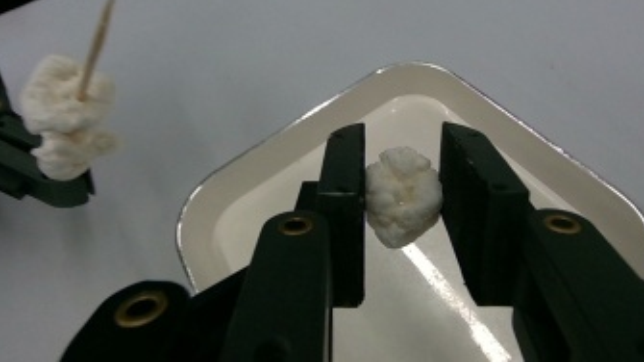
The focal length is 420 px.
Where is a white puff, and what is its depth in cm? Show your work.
Position in the image: (402, 195)
Edges: (403, 147), (403, 245)
Size in the image = 245 - 147 = 98 px
Physical size ~ 2.1 cm
Distance from the camera = focal length * physical size / size in the image = 420 * 2.1 / 98 = 9.0 cm
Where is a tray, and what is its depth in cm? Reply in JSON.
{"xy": [250, 180], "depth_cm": 20.5}
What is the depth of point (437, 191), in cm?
8.7
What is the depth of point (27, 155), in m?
0.174
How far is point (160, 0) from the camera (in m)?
0.355
